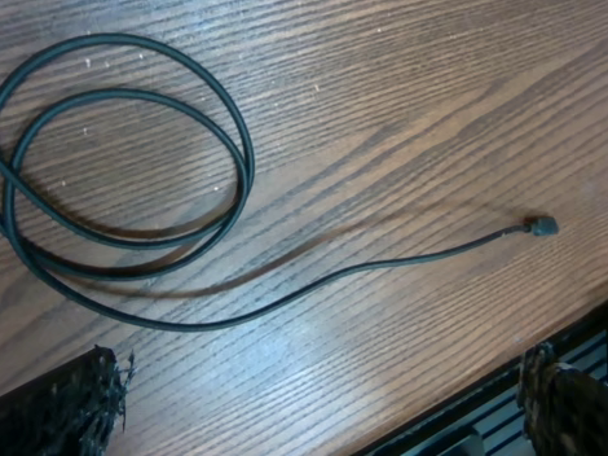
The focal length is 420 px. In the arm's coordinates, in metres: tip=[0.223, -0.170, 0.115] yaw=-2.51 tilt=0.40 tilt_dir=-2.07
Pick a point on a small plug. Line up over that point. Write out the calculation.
Small plug: pixel (542, 224)
Going straight down, the gripper lands at: (235, 223)
Gap right in the image ~ 0.200 m
Gap up in the image ~ -0.018 m
Image right, in the arm's axes = (cos(yaw), sin(yaw)) = (cos(-2.51), sin(-2.51)) = (-0.807, -0.590)
Image up, in the arm's axes = (-sin(yaw), cos(yaw)) = (0.590, -0.807)
Move = gap right * image right + gap up * image up = 0.200 * (-0.807, -0.590) + (-0.018) * (0.590, -0.807) = (-0.172, -0.103) m
New position = tip + move = (0.223, -0.170) + (-0.172, -0.103) = (0.051, -0.273) m
Length of the move = sqrt((-0.172)**2 + (-0.103)**2) = 0.200 m
Lined up to begin with (within 0.02 m)? 0.200 >= 0.02, so no
